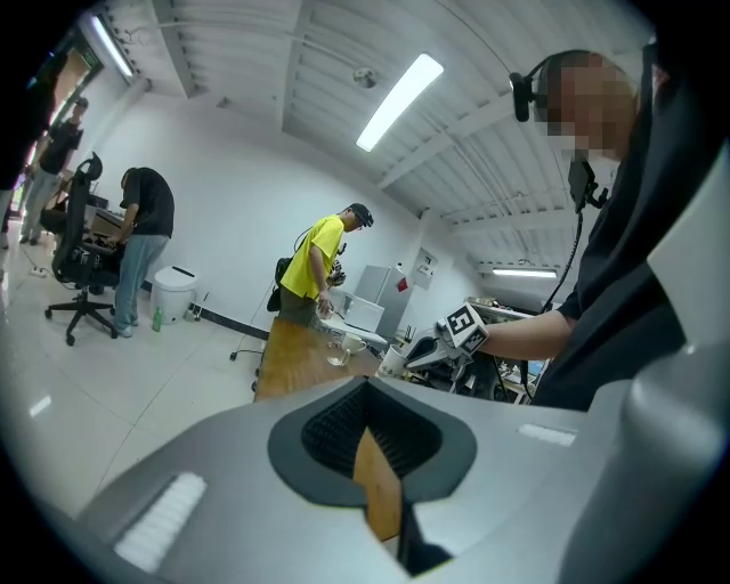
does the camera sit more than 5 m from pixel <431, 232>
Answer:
no
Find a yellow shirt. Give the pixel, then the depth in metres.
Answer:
<303, 276>, 1.08 m
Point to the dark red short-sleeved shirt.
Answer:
There isn't a dark red short-sleeved shirt in this view.
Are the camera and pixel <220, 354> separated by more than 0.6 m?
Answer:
yes
